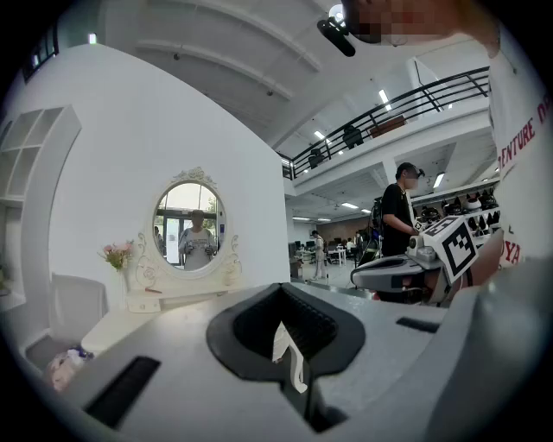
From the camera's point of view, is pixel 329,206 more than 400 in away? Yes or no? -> no
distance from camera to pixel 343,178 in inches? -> 110.4 in
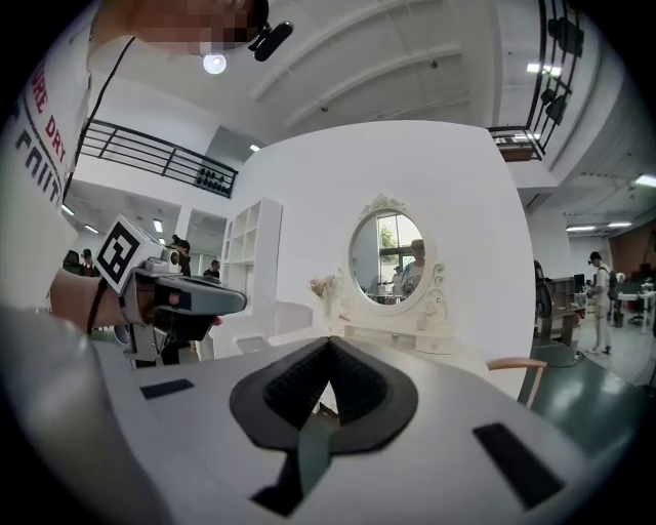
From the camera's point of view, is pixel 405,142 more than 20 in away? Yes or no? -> yes
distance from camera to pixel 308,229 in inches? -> 52.5 in
